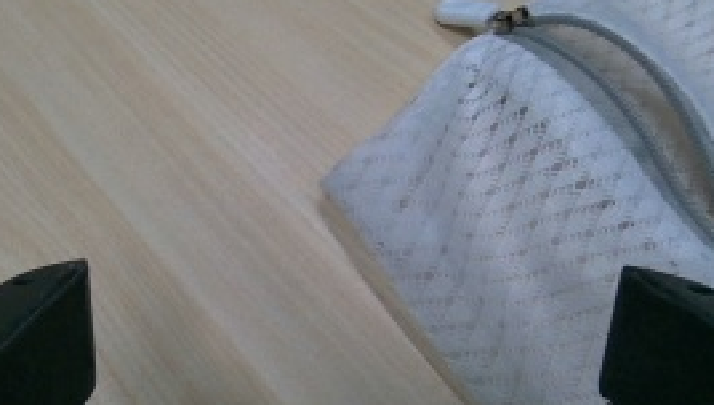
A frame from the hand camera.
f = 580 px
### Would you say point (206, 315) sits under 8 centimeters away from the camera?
No.

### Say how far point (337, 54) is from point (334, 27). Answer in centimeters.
Straight line: 1.1 centimeters.

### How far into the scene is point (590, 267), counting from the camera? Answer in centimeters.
Roughly 13.0 centimeters from the viewpoint.

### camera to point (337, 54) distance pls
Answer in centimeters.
The camera is 16.6 centimeters from point (337, 54).

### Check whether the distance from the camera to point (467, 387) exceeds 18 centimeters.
No.

